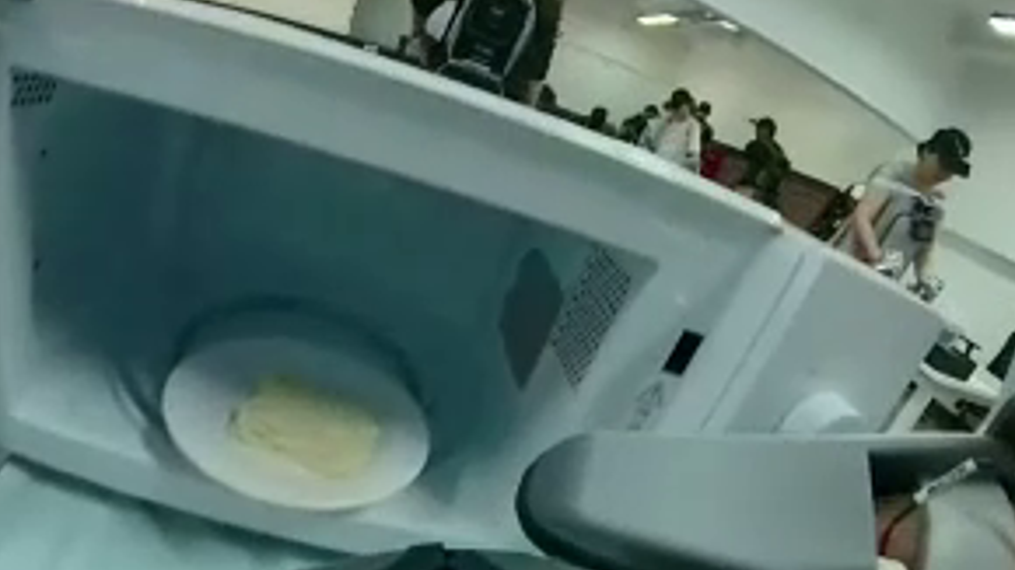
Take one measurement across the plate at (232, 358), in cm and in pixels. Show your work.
True span ≈ 15.4 cm
Opposite edges: (173, 371), (429, 457)
Apparent span = √((429 − 173)² + (457 − 371)²) = 270 px
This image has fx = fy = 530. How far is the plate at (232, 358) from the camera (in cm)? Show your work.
Distance from the camera = focal length × true span / apparent span = 530 × 15.4 / 270 = 30.2 cm
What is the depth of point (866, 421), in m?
0.204
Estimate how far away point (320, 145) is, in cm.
18.4
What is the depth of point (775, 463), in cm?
9.5
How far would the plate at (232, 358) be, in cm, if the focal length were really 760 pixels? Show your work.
Distance from the camera = focal length × true span / apparent span = 760 × 15.4 / 270 = 43.3 cm
